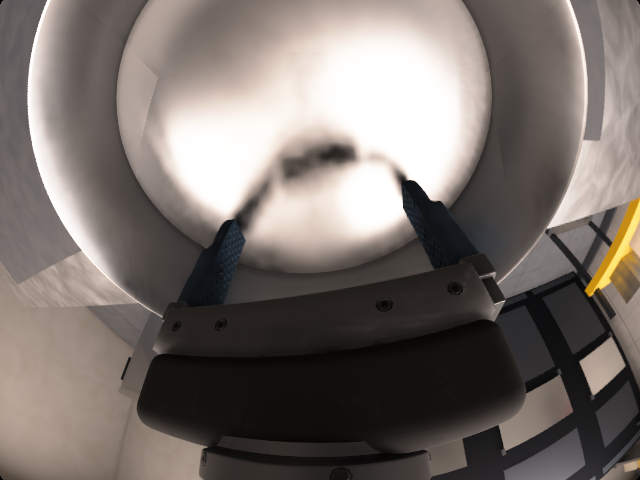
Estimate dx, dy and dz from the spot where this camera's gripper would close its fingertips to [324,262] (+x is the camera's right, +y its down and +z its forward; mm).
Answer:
(5, 36, 35)

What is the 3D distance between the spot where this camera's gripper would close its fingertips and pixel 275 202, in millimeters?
28

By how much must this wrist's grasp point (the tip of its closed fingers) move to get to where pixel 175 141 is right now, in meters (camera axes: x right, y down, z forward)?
(-0.090, -0.045, -0.029)

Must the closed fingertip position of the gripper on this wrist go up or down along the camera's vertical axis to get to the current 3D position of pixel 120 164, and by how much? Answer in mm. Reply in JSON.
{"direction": "up", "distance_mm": 35}

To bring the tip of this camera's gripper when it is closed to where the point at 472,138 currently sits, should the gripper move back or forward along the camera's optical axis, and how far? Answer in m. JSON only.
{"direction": "back", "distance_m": 0.030}

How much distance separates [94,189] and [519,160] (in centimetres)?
26.1

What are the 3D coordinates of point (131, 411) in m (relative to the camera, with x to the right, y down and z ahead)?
(-2.764, 2.515, 2.077)

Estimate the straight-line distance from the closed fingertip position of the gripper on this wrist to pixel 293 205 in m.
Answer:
0.017

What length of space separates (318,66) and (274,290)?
0.514 ft

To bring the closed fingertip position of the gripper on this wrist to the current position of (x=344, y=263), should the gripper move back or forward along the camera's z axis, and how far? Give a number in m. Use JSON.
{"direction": "forward", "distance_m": 0.035}

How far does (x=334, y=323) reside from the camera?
0.200ft

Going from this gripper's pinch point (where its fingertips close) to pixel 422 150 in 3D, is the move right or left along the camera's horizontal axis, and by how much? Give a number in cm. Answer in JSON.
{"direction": "right", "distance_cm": 6.5}

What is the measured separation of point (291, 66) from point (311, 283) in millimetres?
153

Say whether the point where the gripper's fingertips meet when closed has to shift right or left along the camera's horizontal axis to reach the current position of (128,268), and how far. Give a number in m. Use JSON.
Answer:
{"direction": "left", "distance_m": 0.125}

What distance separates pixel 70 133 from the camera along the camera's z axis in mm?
75

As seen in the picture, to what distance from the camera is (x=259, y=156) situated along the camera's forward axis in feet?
0.442

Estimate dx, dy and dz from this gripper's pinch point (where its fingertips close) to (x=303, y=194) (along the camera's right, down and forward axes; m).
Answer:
(-0.009, -0.011, -0.002)

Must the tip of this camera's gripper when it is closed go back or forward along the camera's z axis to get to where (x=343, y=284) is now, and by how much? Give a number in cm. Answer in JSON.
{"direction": "forward", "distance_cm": 3.0}

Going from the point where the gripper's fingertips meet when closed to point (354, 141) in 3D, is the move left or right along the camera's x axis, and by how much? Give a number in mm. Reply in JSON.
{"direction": "right", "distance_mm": 22}

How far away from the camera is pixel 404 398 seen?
4.0cm
